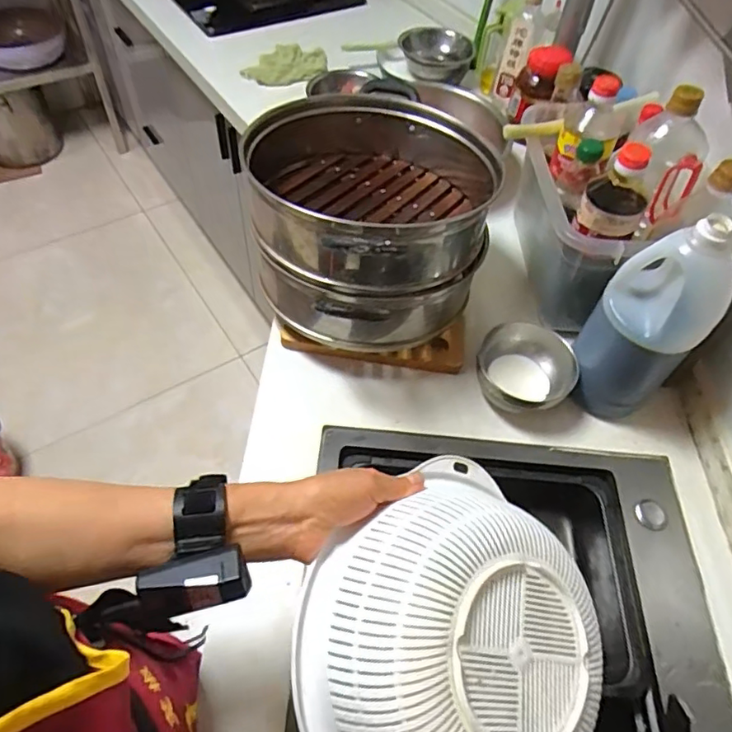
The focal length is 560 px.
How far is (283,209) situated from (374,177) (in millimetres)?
252

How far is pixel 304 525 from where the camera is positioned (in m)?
0.415

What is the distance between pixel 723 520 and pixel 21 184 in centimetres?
233.6

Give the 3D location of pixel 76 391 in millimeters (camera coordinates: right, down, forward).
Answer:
(-863, 75, 1665)

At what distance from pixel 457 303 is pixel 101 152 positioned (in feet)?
6.284

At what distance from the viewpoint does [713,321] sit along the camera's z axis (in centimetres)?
59.0

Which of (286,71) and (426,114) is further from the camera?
(286,71)

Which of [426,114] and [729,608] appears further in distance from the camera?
[426,114]

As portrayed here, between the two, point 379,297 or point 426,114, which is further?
point 426,114

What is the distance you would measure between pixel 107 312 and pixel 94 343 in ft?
0.375

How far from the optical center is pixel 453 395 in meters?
0.752

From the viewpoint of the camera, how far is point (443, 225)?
0.601 meters

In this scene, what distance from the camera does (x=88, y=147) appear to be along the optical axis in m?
2.139

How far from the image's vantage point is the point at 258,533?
0.410 meters

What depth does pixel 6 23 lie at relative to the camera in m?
1.826

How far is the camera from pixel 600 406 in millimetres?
724

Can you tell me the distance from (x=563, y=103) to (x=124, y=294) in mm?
1476

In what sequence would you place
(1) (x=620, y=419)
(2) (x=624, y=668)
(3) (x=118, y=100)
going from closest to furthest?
(2) (x=624, y=668) → (1) (x=620, y=419) → (3) (x=118, y=100)

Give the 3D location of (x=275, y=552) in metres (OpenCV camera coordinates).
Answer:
(-0.067, 0.139, 0.416)

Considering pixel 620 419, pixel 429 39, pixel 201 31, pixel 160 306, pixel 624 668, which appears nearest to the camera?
pixel 624 668

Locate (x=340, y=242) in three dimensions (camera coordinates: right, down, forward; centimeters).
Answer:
(-2.4, -11.8, 53.6)

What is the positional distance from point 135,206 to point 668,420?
1897 mm

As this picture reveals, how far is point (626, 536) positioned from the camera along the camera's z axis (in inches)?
26.46
